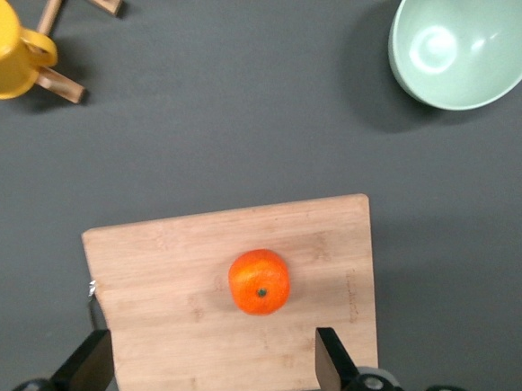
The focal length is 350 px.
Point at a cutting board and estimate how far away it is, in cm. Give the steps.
Location: (185, 346)
Edge pixels: (106, 320), (373, 286)
Span in pixels = √((373 − 106)² + (320 − 286)²) = 269 px
True span ≈ 32.3 cm
Distance from the camera = focal length × true span / span in pixels = 350 × 32.3 / 269 = 42.0 cm
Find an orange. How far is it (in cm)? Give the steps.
Location: (259, 282)
Edge pixels: (254, 250), (264, 313)
Span in pixels = √((264 − 254)² + (313 − 250)²) = 64 px
True span ≈ 6.9 cm
Distance from the camera = focal length × true span / span in pixels = 350 × 6.9 / 64 = 37.7 cm
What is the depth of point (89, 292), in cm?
43.2
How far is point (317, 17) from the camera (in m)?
0.361
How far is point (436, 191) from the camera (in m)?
0.395
